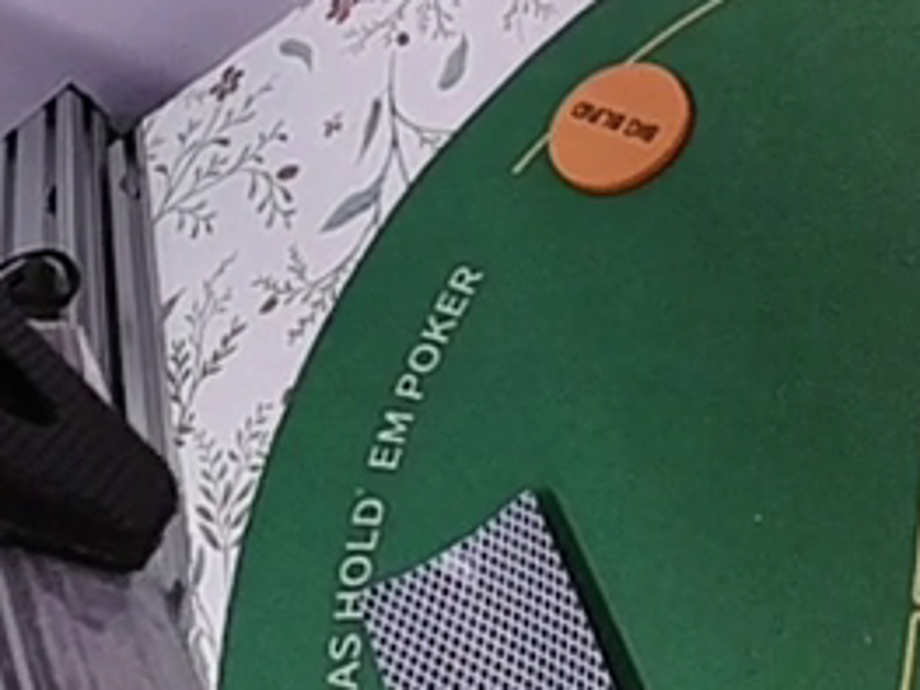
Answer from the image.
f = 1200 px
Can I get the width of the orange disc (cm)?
4.8
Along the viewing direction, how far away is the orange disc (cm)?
37.2
